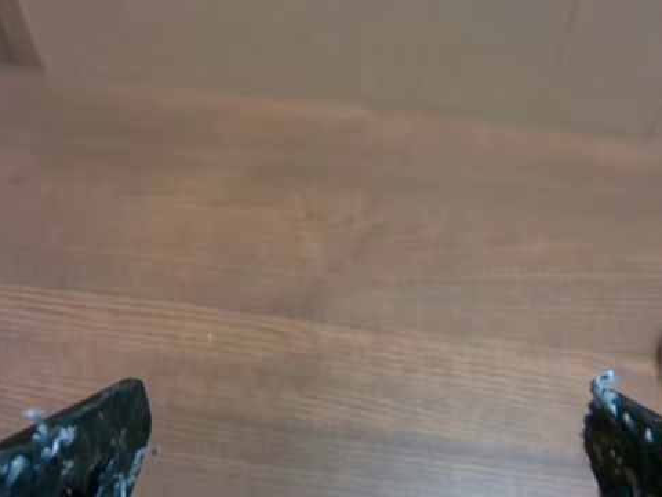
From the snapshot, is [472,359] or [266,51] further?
[266,51]

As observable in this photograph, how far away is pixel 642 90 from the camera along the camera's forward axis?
51.3 cm

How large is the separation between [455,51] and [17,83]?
56.4 cm

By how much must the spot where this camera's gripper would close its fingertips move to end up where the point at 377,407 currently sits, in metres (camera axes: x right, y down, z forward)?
(0.019, 0.058, 0.163)

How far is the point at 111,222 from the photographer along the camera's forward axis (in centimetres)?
39.2

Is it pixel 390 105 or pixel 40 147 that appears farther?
pixel 390 105

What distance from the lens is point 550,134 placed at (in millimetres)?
533

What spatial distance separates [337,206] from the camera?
41.1cm

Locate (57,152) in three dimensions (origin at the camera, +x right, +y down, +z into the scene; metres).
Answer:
(-0.278, -0.098, 0.483)

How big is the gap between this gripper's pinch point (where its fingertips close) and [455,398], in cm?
18.7

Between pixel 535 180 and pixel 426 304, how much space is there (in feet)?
0.74

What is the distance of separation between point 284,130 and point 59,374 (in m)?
0.34

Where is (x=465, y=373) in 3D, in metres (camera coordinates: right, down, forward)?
(0.085, 0.078, 0.274)

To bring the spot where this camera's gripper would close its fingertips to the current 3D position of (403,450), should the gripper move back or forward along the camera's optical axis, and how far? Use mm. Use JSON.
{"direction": "forward", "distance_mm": 143}

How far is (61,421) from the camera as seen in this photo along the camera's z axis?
0.254ft

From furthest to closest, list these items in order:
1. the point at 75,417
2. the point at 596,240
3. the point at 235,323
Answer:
the point at 596,240 > the point at 235,323 > the point at 75,417

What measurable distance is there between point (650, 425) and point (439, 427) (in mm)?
191

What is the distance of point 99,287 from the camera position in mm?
334

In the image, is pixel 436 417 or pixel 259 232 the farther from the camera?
pixel 259 232

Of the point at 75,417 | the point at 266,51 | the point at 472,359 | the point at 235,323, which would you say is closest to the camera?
the point at 75,417

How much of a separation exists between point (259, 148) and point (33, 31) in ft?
1.25

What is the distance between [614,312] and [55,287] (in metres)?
0.40

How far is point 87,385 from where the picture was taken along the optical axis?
0.27 metres

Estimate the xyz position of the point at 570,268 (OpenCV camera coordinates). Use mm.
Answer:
(195, 16, 347)

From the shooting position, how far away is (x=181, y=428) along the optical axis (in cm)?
25.2

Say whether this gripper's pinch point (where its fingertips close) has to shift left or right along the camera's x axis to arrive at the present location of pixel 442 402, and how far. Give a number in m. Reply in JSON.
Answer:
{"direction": "right", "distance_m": 0.058}

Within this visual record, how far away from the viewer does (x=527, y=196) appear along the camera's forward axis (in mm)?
425
